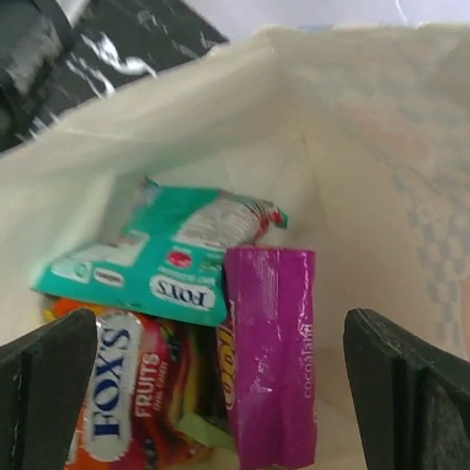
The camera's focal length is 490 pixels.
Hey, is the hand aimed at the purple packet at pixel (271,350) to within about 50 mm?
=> Nope.
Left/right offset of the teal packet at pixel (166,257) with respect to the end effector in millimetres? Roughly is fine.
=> 43 mm to the left.
